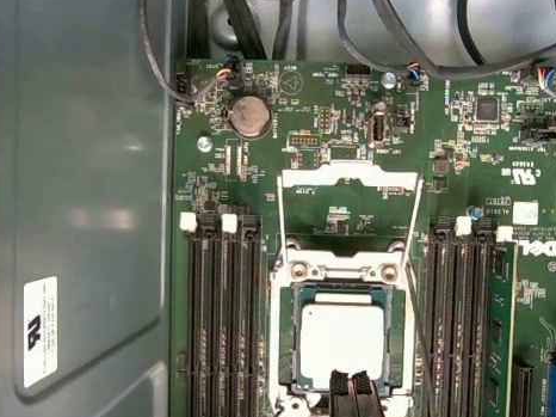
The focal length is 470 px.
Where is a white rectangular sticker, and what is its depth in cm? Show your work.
Position in the image: (41, 299)
Edge pixels: (39, 280), (39, 379)
Size in pixels = 379 - 280 = 99 px
Physical size ≈ 3.0 cm
Distance = focal length · physical size / size in pixels = 470 · 3.0 / 99 = 14.2 cm
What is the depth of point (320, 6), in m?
0.263
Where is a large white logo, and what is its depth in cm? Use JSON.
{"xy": [550, 249], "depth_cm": 25.3}
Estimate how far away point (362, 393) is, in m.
0.145
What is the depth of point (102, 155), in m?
0.177
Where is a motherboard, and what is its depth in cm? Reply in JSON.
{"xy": [485, 245], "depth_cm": 24.6}
